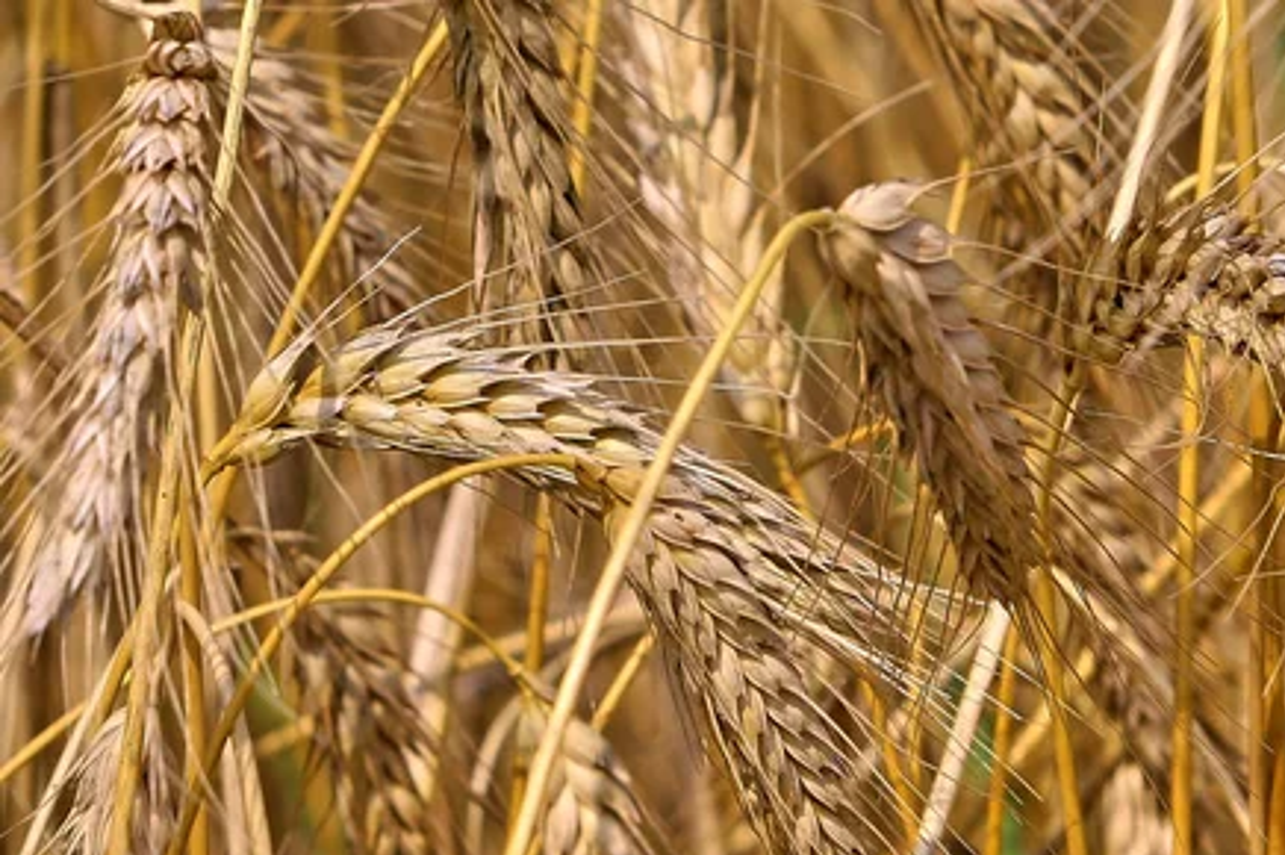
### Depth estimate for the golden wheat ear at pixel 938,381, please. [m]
around 0.334 meters

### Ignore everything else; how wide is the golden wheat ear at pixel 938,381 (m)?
around 0.011 meters

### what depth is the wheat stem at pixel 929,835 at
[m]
around 0.396 meters

